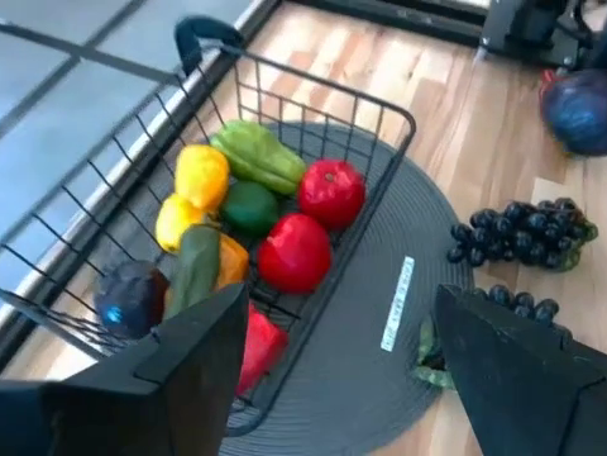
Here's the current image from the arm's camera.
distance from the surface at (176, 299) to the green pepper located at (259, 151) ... 0.168 m
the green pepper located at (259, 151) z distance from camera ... 0.404 m
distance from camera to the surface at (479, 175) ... 0.462 m
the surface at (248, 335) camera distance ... 0.313 m
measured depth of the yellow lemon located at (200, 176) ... 0.365 m
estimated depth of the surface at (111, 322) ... 0.340 m
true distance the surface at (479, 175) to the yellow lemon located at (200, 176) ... 0.308 m
